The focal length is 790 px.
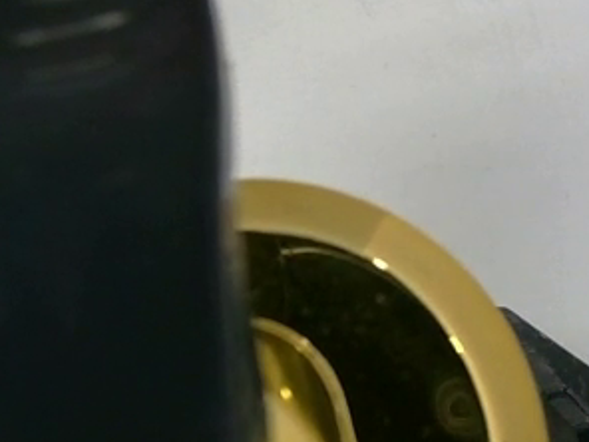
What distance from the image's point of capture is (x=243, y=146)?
32.2cm

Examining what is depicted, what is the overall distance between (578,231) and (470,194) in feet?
0.145

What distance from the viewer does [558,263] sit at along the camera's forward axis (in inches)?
11.86

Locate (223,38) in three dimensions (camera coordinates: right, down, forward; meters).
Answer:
(-0.030, -0.078, 0.335)

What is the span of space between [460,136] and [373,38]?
0.185 feet

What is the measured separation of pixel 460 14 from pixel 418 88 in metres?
0.038

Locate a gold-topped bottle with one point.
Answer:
(428,395)

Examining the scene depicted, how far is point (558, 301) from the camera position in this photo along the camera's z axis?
0.298 m

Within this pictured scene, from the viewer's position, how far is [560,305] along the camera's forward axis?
29.7cm

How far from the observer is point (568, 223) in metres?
0.304

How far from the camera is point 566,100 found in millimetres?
316

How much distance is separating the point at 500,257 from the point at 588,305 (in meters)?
0.038

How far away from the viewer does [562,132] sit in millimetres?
313

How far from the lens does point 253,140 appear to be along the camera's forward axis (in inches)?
12.71

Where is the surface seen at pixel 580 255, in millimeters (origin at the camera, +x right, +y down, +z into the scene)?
(111, 13, 301)
